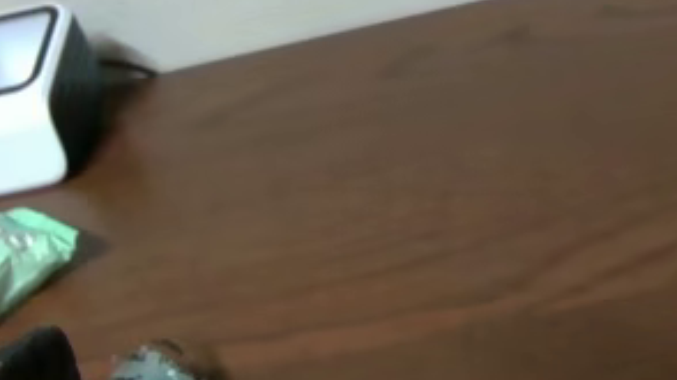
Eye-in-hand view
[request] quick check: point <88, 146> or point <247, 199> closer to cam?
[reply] Point <247, 199>
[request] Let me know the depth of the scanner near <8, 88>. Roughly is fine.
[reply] 50 centimetres
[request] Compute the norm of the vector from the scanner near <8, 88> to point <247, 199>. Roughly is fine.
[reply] 18 centimetres
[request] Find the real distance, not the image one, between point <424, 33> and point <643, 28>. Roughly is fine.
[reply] 16 centimetres
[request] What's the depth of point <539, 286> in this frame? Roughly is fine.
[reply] 33 centimetres
